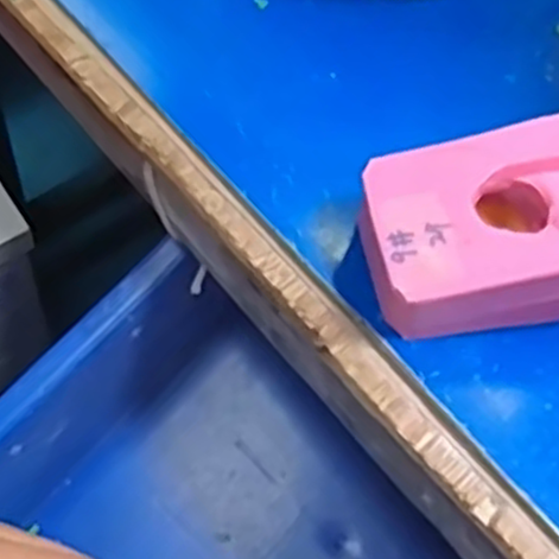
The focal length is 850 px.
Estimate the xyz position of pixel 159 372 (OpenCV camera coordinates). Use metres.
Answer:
(-0.053, 0.040, 0.381)

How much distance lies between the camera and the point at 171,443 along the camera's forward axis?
0.380m

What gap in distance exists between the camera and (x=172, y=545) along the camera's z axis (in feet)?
1.201

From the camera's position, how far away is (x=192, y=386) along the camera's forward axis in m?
0.386

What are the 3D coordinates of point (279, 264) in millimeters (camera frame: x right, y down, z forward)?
(0, -5, 264)

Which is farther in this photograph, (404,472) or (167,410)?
(167,410)

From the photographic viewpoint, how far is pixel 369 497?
36.6 centimetres

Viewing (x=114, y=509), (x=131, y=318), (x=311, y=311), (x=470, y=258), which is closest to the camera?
(x=470, y=258)

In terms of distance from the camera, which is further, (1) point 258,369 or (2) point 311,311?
(1) point 258,369

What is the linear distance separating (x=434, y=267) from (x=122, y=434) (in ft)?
0.660

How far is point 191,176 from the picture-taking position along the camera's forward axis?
0.277 meters

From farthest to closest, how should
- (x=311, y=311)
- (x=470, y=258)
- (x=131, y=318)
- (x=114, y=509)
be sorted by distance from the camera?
1. (x=114, y=509)
2. (x=131, y=318)
3. (x=311, y=311)
4. (x=470, y=258)

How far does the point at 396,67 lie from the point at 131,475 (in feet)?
0.673

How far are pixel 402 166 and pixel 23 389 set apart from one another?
0.167 metres

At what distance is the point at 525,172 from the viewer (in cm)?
24.0

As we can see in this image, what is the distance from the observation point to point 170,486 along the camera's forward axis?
0.375 m

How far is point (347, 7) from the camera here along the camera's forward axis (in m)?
0.329

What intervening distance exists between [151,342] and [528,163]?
182 mm

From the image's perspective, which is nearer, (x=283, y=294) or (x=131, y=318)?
(x=283, y=294)

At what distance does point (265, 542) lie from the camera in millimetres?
365

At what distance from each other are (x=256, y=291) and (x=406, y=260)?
0.068m

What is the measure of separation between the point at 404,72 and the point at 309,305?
11.6cm

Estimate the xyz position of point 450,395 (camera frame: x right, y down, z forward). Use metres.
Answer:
(0.046, 0.031, 0.245)
